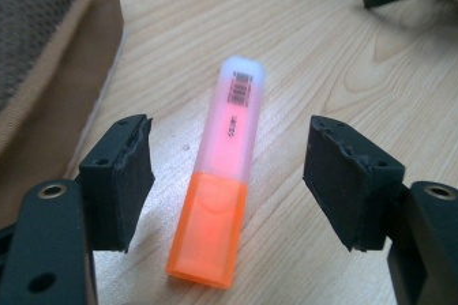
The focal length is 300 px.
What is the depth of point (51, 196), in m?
0.070
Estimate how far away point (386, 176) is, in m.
0.073
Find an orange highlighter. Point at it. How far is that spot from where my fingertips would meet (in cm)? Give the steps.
Where the fingertips would meet: at (223, 128), depth ≈ 10.8 cm
Orange highlighter: at (205, 247), depth ≈ 11.0 cm
Forward = object depth - fingertip depth = 11.0 - 10.8 = 0.2 cm
Right of the fingertips ≈ -0.7 cm
Down from the fingertips ≈ 4.4 cm
Distance = √(forward² + right² + down²) = √(0.2² + (-0.7)² + 4.4²) = 4.5 cm
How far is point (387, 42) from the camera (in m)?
0.221
